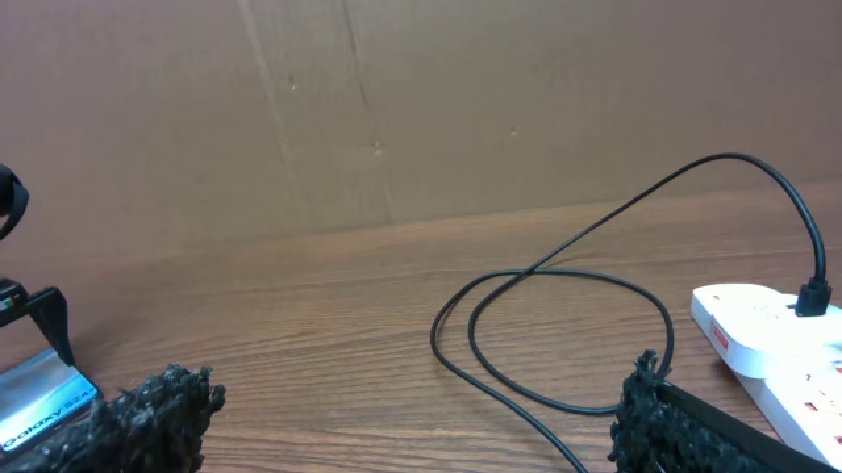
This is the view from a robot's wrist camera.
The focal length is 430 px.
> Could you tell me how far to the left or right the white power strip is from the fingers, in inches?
Around 8.4 inches to the right.
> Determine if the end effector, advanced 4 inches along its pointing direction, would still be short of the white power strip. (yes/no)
yes
